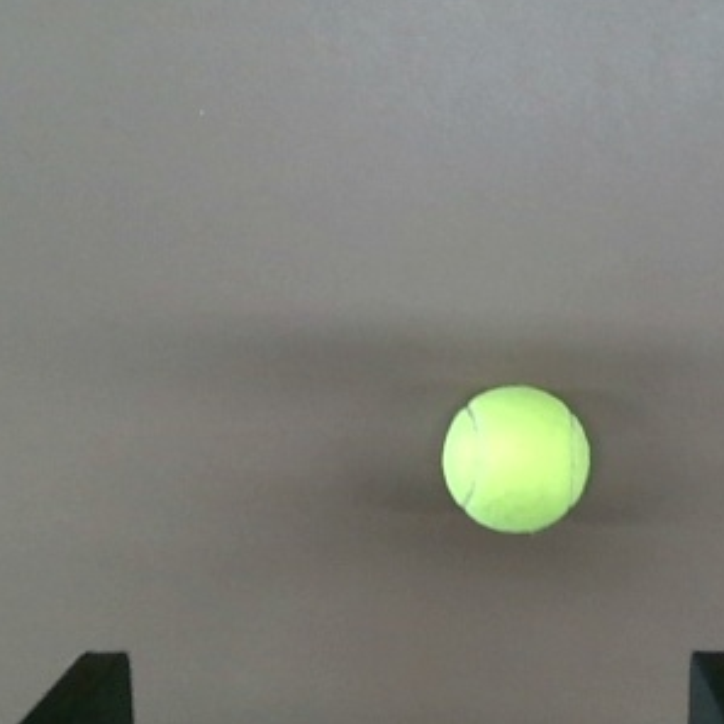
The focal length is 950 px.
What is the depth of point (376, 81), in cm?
43.6
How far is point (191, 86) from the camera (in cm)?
44.0
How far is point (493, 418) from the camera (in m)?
0.42
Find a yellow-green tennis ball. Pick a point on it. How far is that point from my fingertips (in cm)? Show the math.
Where the fingertips would meet: at (413, 667), depth ≈ 16.4 cm
Yellow-green tennis ball: at (518, 447), depth ≈ 41.1 cm
Ahead = object depth - fingertip depth = 41.1 - 16.4 = 24.7 cm
Right of the fingertips ≈ 3.0 cm
Down from the fingertips ≈ -0.3 cm
Total distance = √(ahead² + right² + down²) = √(24.7² + 3.0² + (-0.3)²) = 24.9 cm
